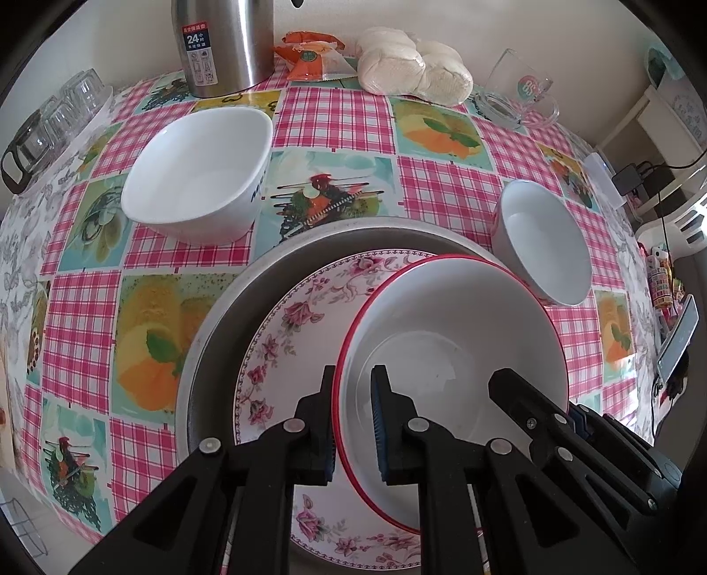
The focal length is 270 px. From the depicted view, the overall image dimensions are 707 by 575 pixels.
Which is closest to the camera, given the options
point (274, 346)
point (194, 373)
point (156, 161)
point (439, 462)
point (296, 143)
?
point (439, 462)

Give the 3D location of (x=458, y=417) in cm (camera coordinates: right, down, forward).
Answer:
(6.3, 6.8, 14.3)

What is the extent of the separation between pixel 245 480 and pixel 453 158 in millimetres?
309

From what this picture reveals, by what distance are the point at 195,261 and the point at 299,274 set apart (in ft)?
0.36

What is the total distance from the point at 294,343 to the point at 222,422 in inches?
2.15

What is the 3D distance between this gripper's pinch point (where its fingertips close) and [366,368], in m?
0.01

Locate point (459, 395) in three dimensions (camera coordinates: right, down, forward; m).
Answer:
(0.064, 0.055, 0.146)

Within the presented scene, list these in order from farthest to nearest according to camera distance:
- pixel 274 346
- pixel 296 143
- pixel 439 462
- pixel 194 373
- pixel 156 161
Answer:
pixel 296 143
pixel 156 161
pixel 274 346
pixel 194 373
pixel 439 462

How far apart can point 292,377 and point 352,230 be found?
0.271 feet

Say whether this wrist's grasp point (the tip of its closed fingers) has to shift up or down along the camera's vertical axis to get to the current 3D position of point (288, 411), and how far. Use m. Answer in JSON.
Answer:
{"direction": "down", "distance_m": 0.019}

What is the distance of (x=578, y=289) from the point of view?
171 mm

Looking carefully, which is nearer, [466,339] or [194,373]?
[194,373]

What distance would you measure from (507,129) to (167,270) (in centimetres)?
46.0

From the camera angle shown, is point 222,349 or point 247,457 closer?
point 247,457

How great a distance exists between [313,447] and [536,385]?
4.53 inches

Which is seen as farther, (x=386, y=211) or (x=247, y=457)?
(x=386, y=211)

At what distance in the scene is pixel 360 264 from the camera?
0.471 feet

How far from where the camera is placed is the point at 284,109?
23.8 cm

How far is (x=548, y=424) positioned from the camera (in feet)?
0.26

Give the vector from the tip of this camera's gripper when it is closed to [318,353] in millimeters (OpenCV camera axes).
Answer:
(-18, -9, 9)

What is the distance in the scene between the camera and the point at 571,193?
10.78 inches

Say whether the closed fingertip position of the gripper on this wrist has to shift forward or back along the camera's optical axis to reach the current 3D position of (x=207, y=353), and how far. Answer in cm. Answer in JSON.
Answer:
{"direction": "back", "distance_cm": 2.2}

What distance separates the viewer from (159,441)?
142 millimetres

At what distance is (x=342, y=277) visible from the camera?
0.468 ft

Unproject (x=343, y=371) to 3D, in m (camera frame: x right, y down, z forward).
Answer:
(-0.003, 0.021, 0.083)

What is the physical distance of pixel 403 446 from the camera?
71 millimetres

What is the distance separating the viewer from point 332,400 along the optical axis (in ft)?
0.27
